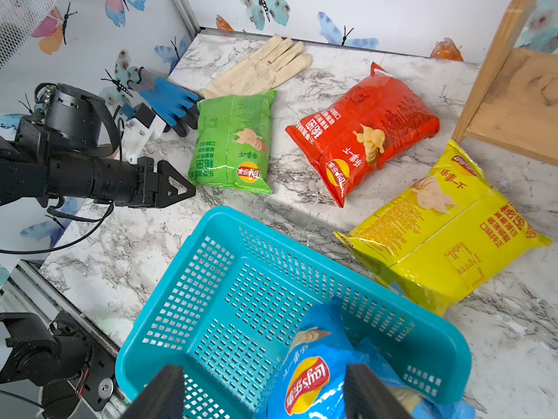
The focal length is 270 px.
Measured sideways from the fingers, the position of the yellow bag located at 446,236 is 231 mm right.
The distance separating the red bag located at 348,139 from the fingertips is 398 mm.
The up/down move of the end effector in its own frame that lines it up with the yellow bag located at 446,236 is 72 mm down.
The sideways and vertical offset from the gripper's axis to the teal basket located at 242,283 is 27 mm left and 198 mm down.
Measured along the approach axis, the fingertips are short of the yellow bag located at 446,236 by 237 mm.
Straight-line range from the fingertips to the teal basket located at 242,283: 370 mm.
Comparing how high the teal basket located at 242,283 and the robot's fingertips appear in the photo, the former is higher.
